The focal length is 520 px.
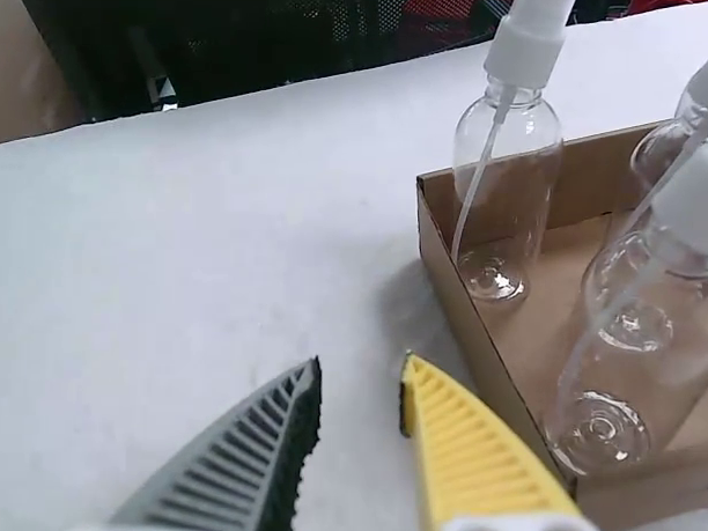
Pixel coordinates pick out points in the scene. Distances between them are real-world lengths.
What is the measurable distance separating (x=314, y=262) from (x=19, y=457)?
6.06 inches

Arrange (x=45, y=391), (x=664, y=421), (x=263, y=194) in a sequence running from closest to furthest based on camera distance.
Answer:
(x=664, y=421)
(x=45, y=391)
(x=263, y=194)

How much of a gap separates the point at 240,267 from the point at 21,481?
0.426 ft

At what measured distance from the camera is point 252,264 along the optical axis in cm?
27.4

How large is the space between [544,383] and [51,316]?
23.6 centimetres

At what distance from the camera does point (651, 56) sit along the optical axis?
37.8cm

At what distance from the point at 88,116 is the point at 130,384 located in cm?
50.5

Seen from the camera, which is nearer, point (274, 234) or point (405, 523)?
point (405, 523)

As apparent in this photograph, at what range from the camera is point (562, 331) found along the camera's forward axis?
24.8cm

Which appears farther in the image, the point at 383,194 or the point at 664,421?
the point at 383,194

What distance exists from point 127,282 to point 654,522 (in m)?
0.256

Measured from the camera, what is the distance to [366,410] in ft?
0.731

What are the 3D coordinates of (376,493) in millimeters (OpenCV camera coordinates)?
(9, 87, 202)

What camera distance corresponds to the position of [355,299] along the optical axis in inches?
10.12

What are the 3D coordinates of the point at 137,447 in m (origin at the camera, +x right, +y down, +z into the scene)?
(-0.090, 0.075, 0.218)

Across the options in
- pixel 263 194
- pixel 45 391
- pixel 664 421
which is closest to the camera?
pixel 664 421

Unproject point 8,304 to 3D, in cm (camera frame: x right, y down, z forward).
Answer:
(-17.6, 2.0, 26.7)

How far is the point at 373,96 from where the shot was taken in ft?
1.221

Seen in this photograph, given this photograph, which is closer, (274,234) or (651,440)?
(651,440)

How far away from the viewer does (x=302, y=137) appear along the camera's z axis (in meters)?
0.349

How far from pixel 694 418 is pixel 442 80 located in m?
0.263

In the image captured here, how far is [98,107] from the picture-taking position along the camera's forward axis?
0.615m

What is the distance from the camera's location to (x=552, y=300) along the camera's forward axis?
0.258m
